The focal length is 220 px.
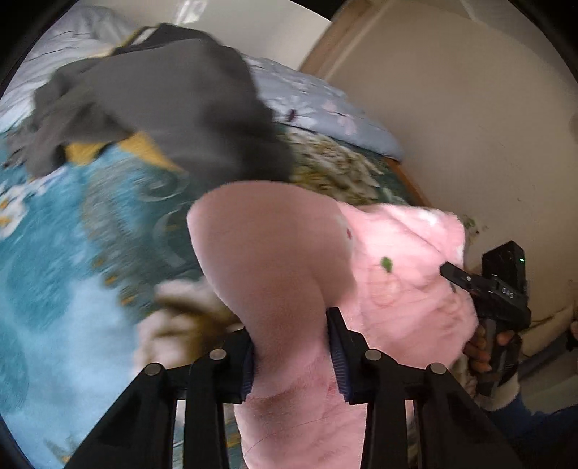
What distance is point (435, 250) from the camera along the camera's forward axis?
19.7 centimetres

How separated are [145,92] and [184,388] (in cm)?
25.9

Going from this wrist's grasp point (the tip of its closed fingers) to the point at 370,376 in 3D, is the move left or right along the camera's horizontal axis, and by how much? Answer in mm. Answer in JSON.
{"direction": "right", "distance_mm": 27}

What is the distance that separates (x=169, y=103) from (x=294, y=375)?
0.252 meters

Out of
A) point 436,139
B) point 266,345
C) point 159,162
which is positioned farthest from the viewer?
point 436,139

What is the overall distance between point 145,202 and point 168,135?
8.2cm

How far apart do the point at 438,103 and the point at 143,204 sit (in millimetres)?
2288

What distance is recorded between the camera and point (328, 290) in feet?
0.414

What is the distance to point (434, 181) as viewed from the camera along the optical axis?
1545 mm

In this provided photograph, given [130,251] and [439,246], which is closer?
[130,251]

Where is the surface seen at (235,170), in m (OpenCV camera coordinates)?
(-0.063, -0.093, 0.230)

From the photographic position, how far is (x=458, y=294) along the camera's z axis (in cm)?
19.6

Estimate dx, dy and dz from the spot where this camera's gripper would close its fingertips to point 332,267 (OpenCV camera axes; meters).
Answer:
(0.025, -0.026, 0.006)

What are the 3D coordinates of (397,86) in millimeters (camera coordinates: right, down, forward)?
(1103, -1767, 1650)

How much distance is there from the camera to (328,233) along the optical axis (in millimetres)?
149

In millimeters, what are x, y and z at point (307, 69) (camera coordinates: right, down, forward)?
(220, -2720, 2425)

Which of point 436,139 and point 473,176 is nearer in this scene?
point 473,176

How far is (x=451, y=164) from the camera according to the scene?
4.541ft

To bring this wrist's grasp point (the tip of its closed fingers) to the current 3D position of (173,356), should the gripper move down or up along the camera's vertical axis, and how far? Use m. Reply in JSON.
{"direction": "down", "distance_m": 0.049}

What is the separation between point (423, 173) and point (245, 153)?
76.89 inches

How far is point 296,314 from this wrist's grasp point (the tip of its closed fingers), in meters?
0.031

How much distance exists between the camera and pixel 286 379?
8.8cm

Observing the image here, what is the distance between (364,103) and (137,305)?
2.802m

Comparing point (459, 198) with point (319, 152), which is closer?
point (319, 152)

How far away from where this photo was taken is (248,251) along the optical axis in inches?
4.38

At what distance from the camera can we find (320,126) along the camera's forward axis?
1.828ft

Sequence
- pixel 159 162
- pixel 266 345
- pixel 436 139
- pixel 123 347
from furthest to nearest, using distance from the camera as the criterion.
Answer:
1. pixel 436 139
2. pixel 159 162
3. pixel 123 347
4. pixel 266 345
